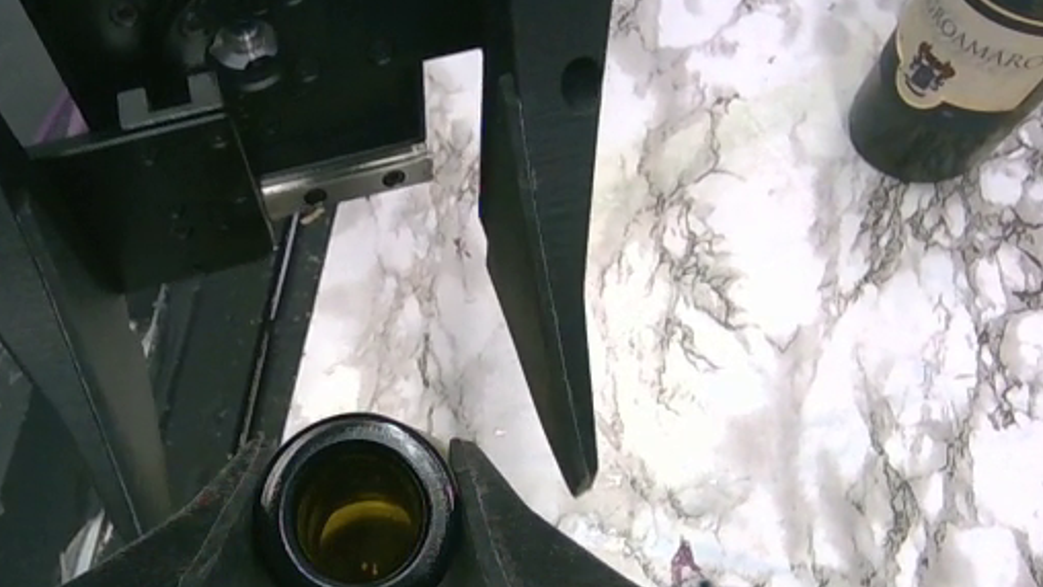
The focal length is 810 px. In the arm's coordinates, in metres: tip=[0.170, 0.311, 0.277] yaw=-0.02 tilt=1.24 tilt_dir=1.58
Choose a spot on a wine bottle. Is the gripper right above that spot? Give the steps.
Wine bottle: pixel (963, 70)
Going straight down, the gripper lands at: (371, 460)
Gap right in the image ~ 0.244 m
Gap up in the image ~ 0.211 m
Image right, in the arm's axes = (cos(yaw), sin(yaw)) = (cos(-0.02), sin(-0.02)) = (1.000, -0.020)
Image up, in the arm's axes = (-sin(yaw), cos(yaw)) = (0.020, 1.000)
Move = gap right * image right + gap up * image up = 0.244 * (1.000, -0.020) + 0.211 * (0.020, 1.000) = (0.248, 0.206) m
New position = tip + move = (0.170, 0.311) + (0.248, 0.206) = (0.418, 0.517) m
Length of the move = sqrt(0.248**2 + 0.206**2) = 0.322 m
Lined up (within 0.02 m)? 0.322 >= 0.02, so no
